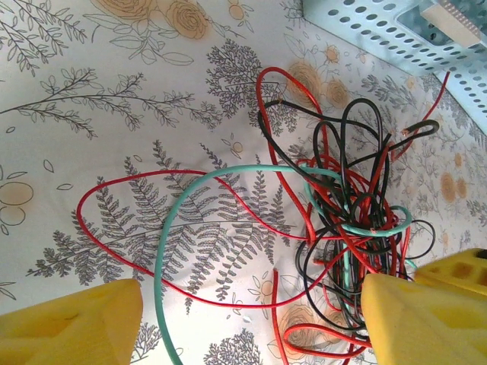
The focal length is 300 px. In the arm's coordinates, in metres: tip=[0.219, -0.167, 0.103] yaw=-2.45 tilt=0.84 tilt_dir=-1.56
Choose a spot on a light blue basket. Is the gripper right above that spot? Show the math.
Light blue basket: pixel (389, 28)
Spot straight below the gripper: (160, 267)
Gap right in the image: about 0.181 m
Gap up in the image: about 0.193 m
Image right, in the arm's axes = (cos(yaw), sin(yaw)) = (cos(-2.45), sin(-2.45)) = (-0.770, -0.638)
Image up, in the arm's axes = (-sin(yaw), cos(yaw)) = (0.638, -0.770)
Move = gap right * image right + gap up * image up = 0.181 * (-0.770, -0.638) + 0.193 * (0.638, -0.770) = (-0.016, -0.264) m
New position = tip + move = (0.219, -0.167) + (-0.016, -0.264) = (0.203, -0.431) m
Distance to move = sqrt((-0.016)^2 + (-0.264)^2) = 0.264 m
Lined up (within 0.02 m)? 0.264 >= 0.02, so no
